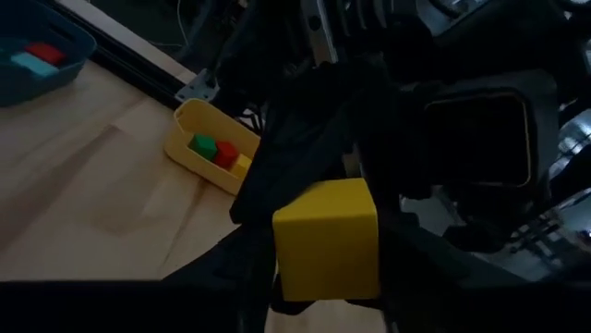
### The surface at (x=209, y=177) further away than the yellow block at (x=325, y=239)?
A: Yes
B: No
A

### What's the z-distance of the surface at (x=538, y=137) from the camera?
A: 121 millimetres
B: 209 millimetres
A

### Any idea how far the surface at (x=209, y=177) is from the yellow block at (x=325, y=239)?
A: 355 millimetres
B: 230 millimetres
A

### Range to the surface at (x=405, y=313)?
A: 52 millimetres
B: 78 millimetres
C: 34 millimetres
B

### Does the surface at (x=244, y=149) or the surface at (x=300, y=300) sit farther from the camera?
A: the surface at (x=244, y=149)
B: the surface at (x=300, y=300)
A

